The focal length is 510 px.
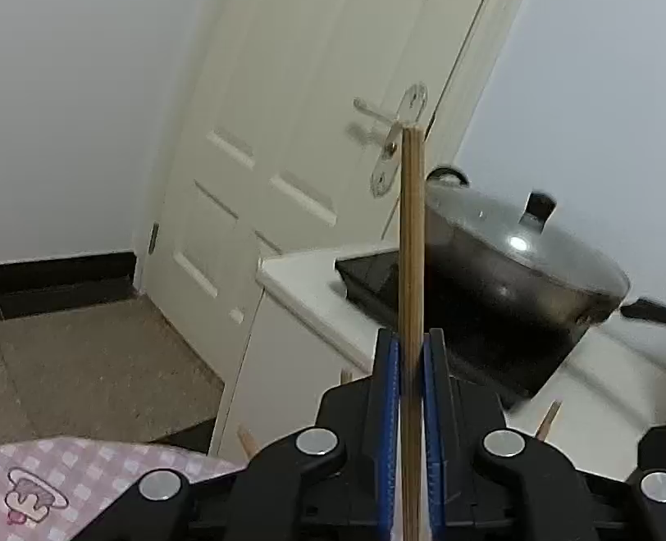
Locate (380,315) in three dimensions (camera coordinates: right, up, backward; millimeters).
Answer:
(54, -52, -585)

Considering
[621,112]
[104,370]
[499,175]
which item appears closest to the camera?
[621,112]

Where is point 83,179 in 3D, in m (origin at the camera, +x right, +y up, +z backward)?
(-0.802, 0.263, -1.459)

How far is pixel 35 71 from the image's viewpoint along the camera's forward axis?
3.789 feet

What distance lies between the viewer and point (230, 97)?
135.3 cm

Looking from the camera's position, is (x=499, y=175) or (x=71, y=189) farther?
(x=71, y=189)

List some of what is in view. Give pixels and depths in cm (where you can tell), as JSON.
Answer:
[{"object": "upright wooden chopstick", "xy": [412, 238]}, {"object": "white door", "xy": [357, 41], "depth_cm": 106.7}]

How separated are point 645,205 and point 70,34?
1.449 meters

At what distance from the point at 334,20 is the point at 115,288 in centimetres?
119.3

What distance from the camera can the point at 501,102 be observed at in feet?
2.880

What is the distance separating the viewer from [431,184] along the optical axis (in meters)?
0.681

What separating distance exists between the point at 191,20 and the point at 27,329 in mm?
1077

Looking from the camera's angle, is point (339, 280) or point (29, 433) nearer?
point (339, 280)

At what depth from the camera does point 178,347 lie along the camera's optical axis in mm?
1601

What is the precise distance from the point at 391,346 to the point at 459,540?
53 mm

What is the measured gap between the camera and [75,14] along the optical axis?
114.2 cm

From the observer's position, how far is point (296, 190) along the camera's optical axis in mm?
1233

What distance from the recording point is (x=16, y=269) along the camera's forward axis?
55.94 inches
